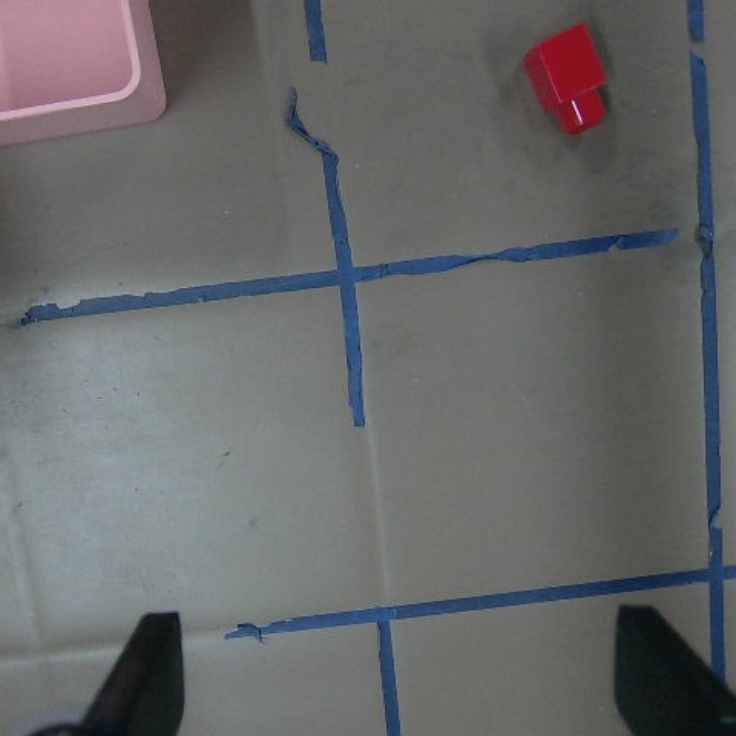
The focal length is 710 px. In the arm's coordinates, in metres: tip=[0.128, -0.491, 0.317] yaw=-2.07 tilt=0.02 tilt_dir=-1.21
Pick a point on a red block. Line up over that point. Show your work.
Red block: at (565, 69)
Where the gripper would land: (354, 408)
Error right in the picture ~ 0.127 m
Error up in the picture ~ 0.206 m
Picture right, in the arm's axes = (cos(yaw), sin(yaw)) = (cos(-2.07), sin(-2.07)) = (-0.479, -0.878)
Picture up, in the arm's axes = (-sin(yaw), cos(yaw)) = (0.878, -0.479)
Move = error right * picture right + error up * picture up = 0.127 * (-0.479, -0.878) + 0.206 * (0.878, -0.479) = (0.120, -0.210) m
Goal = tip + move = (0.128, -0.491) + (0.120, -0.210) = (0.248, -0.701) m
Distance to move = sqrt(0.120**2 + (-0.210)**2) = 0.242 m
Already lined up (within 0.02 m)? 0.242 >= 0.02, so no
